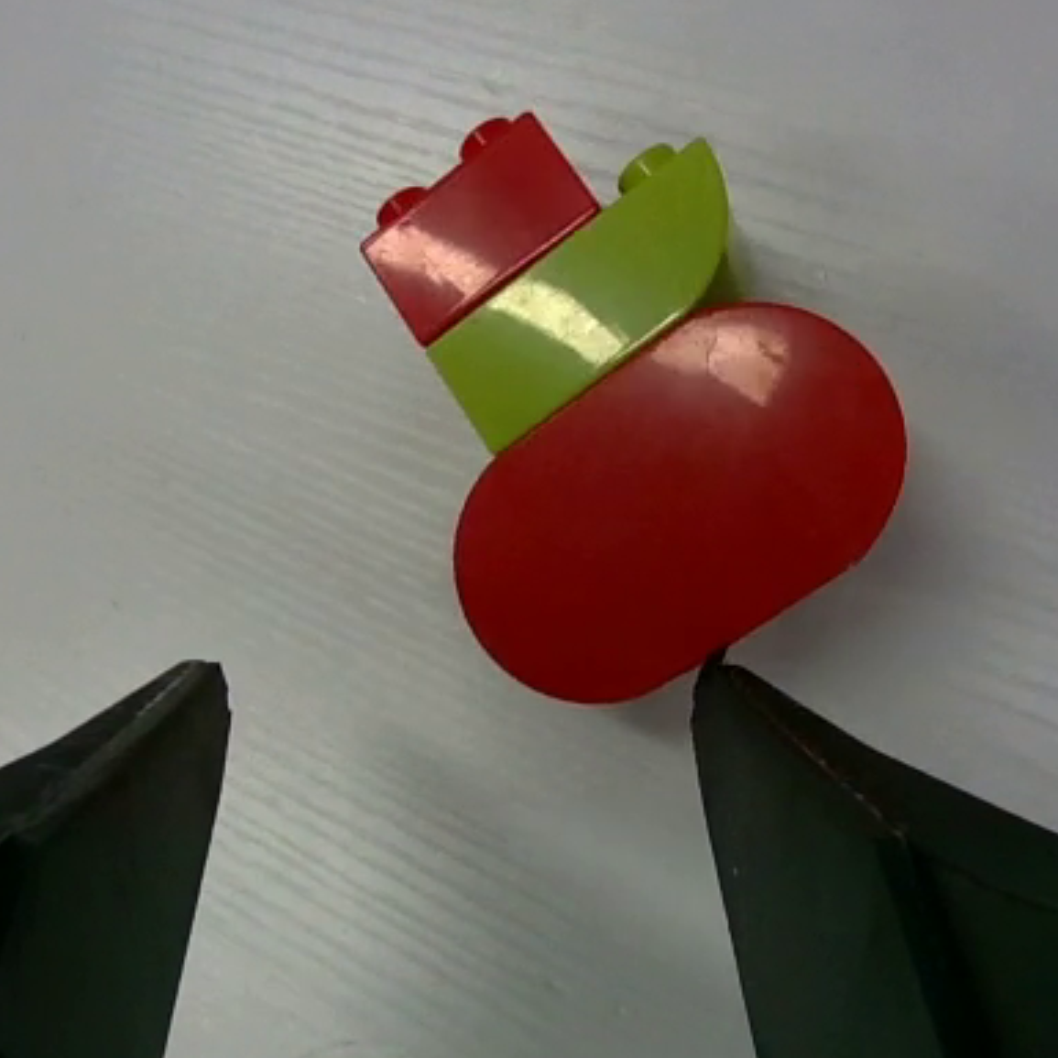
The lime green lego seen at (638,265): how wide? 18 mm.
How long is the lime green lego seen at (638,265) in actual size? 46 mm.
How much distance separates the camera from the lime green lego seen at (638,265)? 145 mm.
